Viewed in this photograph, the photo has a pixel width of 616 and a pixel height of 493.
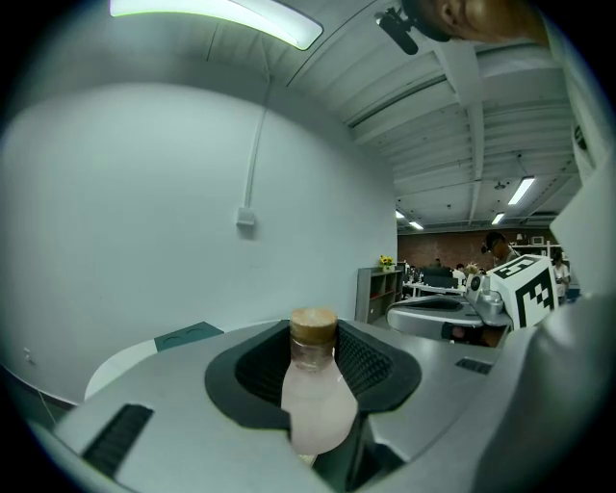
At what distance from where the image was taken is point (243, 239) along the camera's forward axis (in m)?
0.762

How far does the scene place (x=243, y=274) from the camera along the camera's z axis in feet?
2.477

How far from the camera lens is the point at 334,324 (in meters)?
0.100

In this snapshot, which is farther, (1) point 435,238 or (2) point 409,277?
(1) point 435,238

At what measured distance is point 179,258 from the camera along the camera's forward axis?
570 mm

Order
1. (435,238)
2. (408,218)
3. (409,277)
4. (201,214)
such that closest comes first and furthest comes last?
(201,214), (409,277), (408,218), (435,238)

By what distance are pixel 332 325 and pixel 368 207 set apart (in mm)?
1620

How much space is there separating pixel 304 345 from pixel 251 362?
0.046 metres

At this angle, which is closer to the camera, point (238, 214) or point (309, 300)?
point (238, 214)

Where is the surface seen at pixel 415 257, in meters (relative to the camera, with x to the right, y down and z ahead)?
(4.377, 0.405, 5.237)

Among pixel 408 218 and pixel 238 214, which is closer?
pixel 238 214

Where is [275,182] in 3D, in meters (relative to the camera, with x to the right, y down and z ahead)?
(-0.218, -0.423, 0.880)

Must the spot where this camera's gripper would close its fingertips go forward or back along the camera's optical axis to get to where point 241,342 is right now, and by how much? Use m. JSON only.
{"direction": "back", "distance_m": 0.040}

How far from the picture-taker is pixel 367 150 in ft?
5.266

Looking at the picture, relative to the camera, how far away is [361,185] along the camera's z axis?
1.448m

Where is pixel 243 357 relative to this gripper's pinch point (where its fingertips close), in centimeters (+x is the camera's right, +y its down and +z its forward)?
(-3.9, -0.1, -5.4)

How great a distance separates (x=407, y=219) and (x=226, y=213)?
5065mm

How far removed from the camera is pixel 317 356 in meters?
0.095

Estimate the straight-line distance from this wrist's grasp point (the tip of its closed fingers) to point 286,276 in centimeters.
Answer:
82.7

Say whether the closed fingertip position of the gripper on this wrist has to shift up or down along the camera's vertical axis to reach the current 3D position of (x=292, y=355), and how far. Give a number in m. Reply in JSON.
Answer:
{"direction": "down", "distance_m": 0.033}

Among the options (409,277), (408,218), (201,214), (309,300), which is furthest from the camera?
(408,218)

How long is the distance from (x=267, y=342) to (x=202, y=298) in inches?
30.76

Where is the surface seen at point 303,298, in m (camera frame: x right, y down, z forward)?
(-0.041, 0.353, 0.985)

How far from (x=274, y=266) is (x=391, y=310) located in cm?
77.9

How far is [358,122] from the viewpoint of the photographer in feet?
4.358

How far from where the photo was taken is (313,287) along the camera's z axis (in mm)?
1038

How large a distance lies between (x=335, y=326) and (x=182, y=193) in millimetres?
883
